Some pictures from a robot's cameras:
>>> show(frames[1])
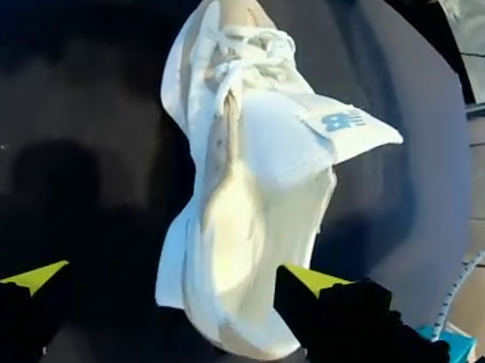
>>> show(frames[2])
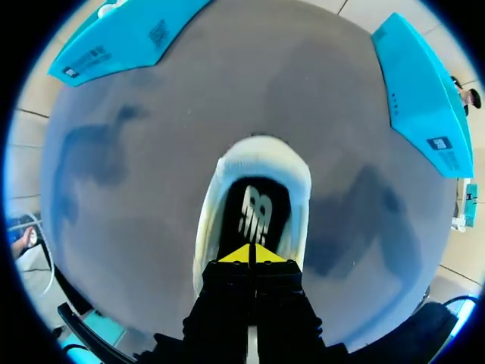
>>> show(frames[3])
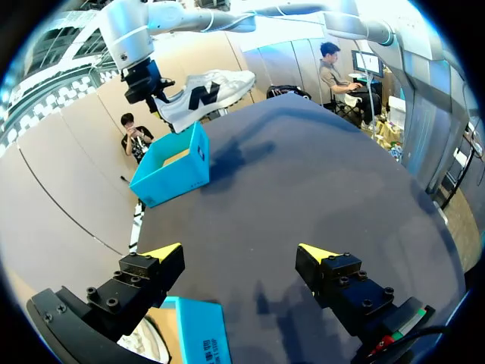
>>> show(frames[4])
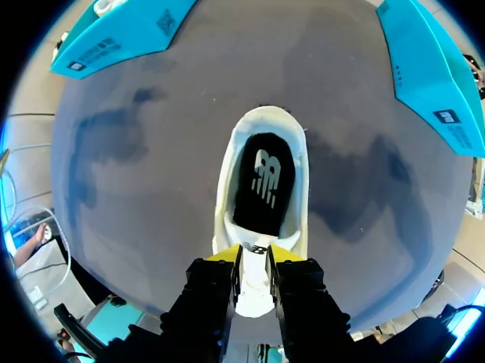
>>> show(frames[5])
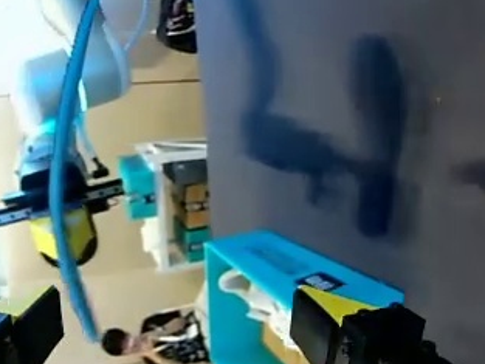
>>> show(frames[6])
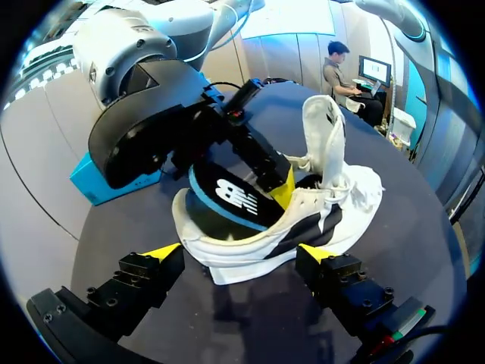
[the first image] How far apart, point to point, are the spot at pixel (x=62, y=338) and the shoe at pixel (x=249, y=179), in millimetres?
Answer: 209 mm
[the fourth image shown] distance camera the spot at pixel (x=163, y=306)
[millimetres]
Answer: 289 mm
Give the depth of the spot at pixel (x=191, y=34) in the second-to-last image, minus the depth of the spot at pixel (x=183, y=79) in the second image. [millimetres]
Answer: 1359 mm
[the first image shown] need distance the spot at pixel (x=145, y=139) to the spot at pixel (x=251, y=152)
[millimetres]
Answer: 124 mm
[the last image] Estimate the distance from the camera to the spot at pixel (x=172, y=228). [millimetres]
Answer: 263 mm
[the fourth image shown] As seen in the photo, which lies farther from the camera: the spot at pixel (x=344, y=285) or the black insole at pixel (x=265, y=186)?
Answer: The spot at pixel (x=344, y=285)
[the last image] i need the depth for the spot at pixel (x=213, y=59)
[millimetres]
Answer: 1610 mm
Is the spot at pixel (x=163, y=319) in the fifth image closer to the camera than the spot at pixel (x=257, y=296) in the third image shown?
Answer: No
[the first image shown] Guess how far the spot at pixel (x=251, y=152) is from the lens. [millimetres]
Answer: 132 mm
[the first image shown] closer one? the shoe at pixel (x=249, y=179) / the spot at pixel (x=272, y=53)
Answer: The shoe at pixel (x=249, y=179)
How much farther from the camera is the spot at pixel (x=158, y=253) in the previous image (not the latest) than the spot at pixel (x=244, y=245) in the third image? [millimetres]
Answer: 1650 mm
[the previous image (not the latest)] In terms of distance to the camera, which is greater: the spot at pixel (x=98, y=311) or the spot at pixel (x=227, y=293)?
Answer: The spot at pixel (x=98, y=311)
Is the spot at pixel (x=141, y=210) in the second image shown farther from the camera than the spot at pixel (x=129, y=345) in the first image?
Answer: No
